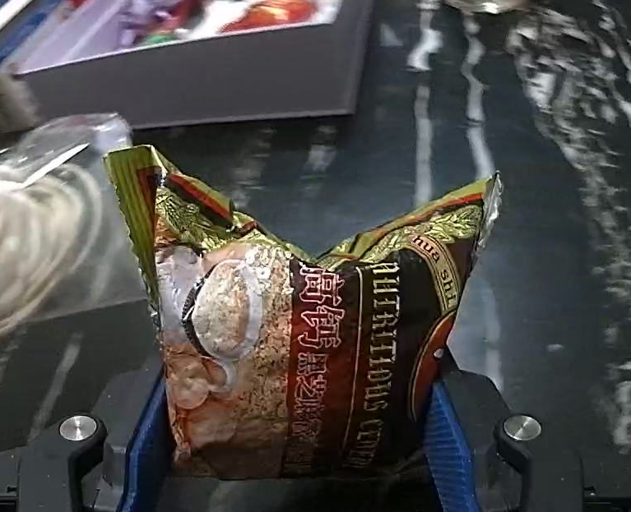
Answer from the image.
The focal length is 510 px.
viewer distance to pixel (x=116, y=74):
277 mm.
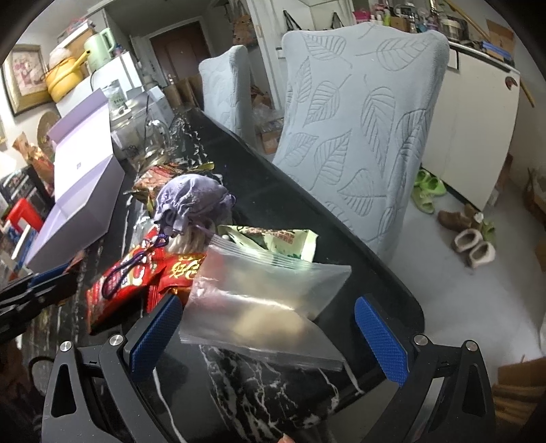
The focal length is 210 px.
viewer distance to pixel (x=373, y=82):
285 mm.
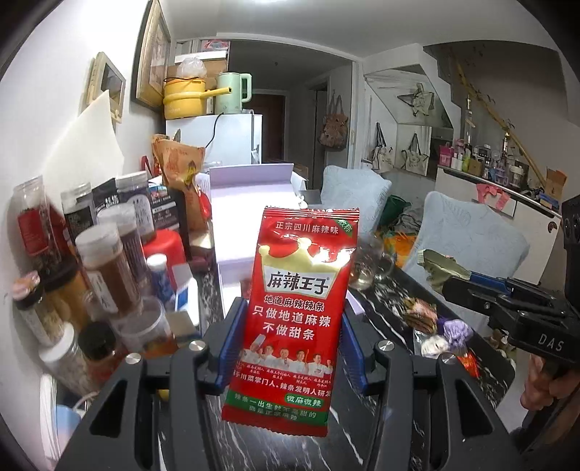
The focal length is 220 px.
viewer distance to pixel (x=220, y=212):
516 mm.
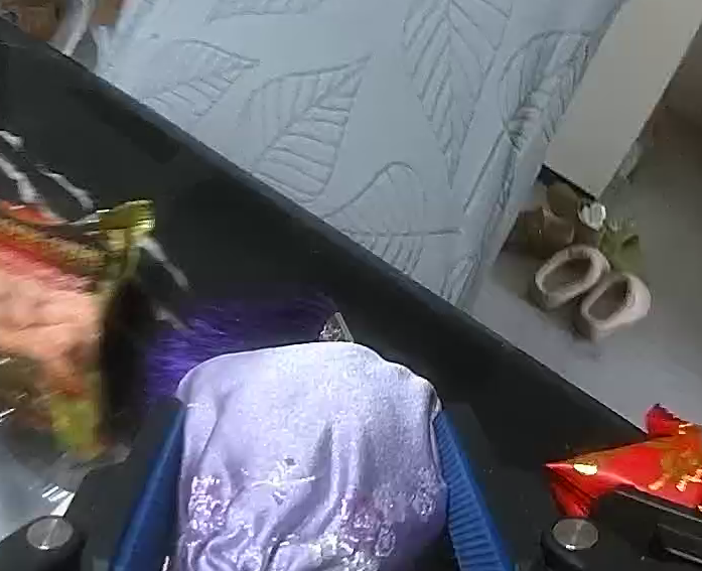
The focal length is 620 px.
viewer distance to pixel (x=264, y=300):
226 mm.
